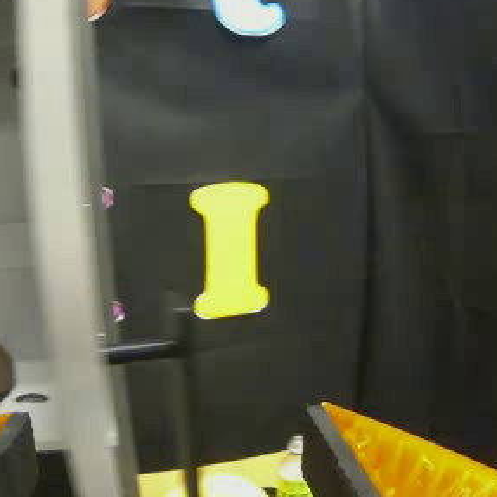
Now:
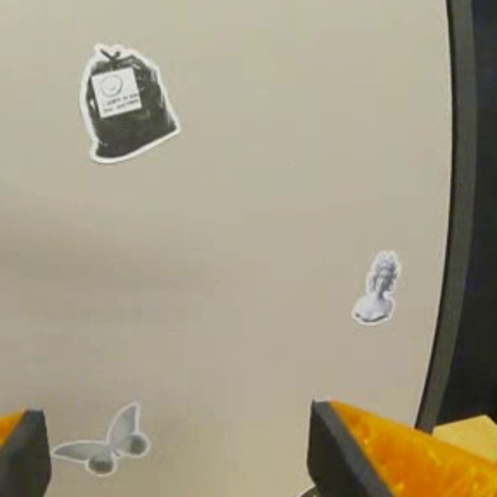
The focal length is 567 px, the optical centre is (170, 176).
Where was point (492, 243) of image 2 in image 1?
[310, 291]
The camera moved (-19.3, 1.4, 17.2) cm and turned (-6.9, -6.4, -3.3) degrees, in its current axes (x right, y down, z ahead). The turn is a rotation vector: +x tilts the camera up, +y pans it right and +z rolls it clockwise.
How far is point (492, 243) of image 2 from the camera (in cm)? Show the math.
In image 1: (310, 291)
Lens distortion: too large to triangulate
Estimated depth ≈ 90.7 cm
